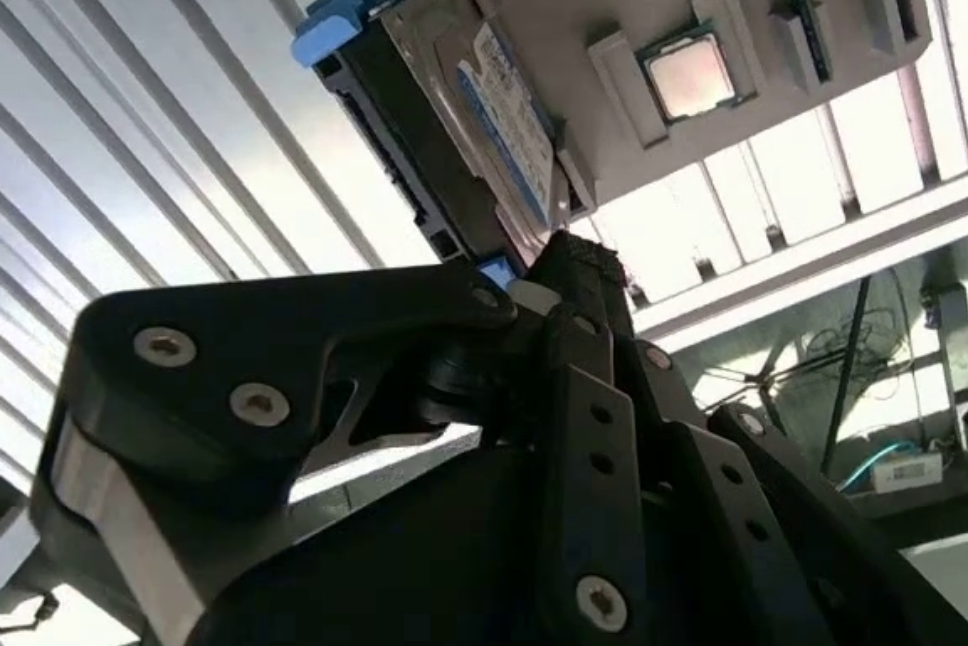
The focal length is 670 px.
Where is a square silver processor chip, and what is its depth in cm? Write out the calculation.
Position in the image: (689, 74)
Endpoints: (677, 43), (701, 111)
Size in the image = √((701 − 677)² + (111 − 43)²) = 72 px
True size ≈ 3.2 cm
Depth = focal length × true size / size in the image = 670 × 3.2 / 72 = 29.8 cm
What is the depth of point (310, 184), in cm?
34.8
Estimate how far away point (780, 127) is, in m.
0.324
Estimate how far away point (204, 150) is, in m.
0.339
